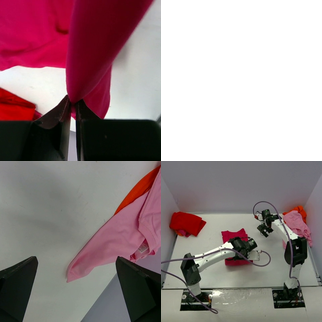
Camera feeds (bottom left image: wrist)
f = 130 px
The along-axis distance from the fingertips to the pink t-shirt at column 127, row 231 works out to 0.150 m.
Counting only the direction the gripper points, the orange t-shirt at column 137, row 191 is ahead of the jaw tips by 0.200 m.
Compared with the jaws, the orange t-shirt at column 137, row 191 is off to the right.
Laterally, the pink t-shirt at column 127, row 231 lies away from the gripper tips by 0.127 m to the right.
